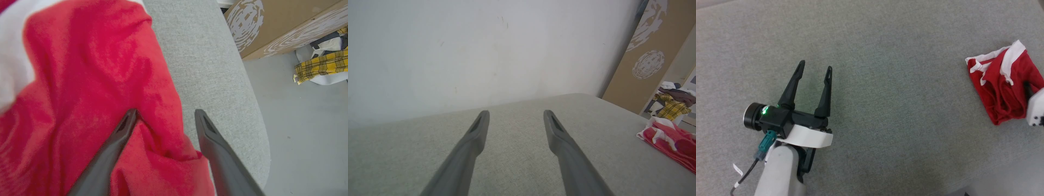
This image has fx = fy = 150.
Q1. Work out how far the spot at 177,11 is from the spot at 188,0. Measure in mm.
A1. 30 millimeters

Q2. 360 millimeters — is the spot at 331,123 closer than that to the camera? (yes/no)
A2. no

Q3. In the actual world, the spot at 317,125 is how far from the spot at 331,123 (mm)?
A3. 123 millimeters

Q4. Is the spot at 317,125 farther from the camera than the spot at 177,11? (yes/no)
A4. yes

